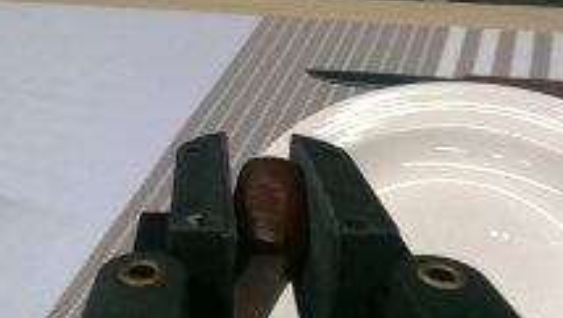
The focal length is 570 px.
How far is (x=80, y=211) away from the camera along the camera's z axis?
347 millimetres

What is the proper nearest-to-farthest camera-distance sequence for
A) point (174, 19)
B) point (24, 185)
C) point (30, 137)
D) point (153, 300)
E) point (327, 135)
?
1. point (153, 300)
2. point (327, 135)
3. point (24, 185)
4. point (30, 137)
5. point (174, 19)

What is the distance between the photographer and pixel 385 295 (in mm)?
75

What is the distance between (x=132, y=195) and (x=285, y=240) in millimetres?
280

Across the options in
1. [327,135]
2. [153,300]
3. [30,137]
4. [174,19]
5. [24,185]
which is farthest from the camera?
[174,19]

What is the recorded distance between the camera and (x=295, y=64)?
0.439 metres

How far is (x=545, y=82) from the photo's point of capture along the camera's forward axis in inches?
14.87

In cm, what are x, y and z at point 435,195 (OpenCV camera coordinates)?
(8.1, 1.9, 32.1)

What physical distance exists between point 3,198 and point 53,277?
0.087 meters

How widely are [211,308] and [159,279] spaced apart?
0.44 inches

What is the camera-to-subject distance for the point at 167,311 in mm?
61

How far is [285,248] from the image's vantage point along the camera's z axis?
0.088m

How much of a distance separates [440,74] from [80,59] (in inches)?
11.53

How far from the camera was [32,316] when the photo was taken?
0.293 m

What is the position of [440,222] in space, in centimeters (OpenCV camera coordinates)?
(8.0, 3.2, 31.0)

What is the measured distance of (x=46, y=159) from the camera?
38.6cm

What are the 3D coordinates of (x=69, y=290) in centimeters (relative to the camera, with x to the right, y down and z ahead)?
(-11.6, 7.3, 30.4)

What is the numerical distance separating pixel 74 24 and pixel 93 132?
0.175 metres

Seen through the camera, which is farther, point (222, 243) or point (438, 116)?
point (438, 116)

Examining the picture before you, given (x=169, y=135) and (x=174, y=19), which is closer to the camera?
(x=169, y=135)

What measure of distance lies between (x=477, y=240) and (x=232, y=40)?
25.9 centimetres

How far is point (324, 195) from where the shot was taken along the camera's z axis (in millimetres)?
85

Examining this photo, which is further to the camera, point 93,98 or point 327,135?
point 93,98
